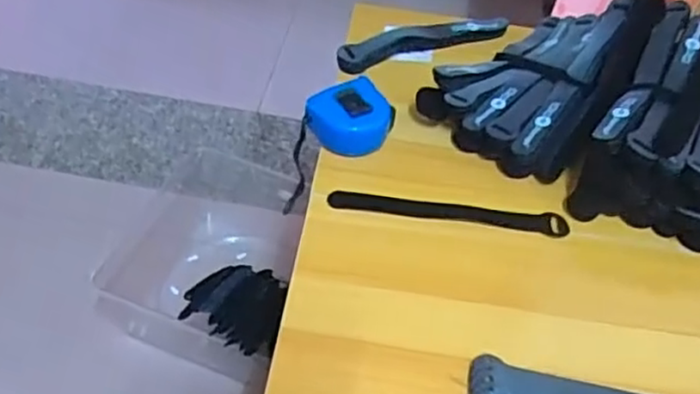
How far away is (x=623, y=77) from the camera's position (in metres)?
0.609

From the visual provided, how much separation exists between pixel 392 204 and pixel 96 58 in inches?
49.89

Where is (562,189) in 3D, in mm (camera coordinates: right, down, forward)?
(187, -6, 604)

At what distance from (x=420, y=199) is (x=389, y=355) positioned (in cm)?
15.8

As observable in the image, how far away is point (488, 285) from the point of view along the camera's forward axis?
0.545m

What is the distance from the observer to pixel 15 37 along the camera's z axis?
1.730m

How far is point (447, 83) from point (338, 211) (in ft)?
0.532

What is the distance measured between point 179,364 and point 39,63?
3.183ft

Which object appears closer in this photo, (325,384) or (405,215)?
(325,384)

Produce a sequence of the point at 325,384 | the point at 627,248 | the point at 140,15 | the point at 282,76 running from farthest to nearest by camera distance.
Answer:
the point at 140,15 → the point at 282,76 → the point at 627,248 → the point at 325,384

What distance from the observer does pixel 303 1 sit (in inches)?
62.34

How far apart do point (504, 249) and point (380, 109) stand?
162 mm

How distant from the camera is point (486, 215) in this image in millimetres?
583

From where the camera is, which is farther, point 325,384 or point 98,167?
point 98,167

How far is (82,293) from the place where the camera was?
3.439ft

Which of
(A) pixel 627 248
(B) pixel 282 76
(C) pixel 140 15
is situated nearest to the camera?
(A) pixel 627 248

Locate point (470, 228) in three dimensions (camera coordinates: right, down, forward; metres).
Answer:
(0.101, 0.026, 0.574)

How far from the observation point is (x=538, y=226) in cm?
57.2

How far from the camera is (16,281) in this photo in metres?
1.054

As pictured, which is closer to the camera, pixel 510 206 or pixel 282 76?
pixel 510 206

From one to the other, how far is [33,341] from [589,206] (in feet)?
2.678

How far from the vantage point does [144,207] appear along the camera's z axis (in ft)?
3.838

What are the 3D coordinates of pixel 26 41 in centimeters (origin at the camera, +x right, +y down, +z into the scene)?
(-80.3, -38.5, 171.0)
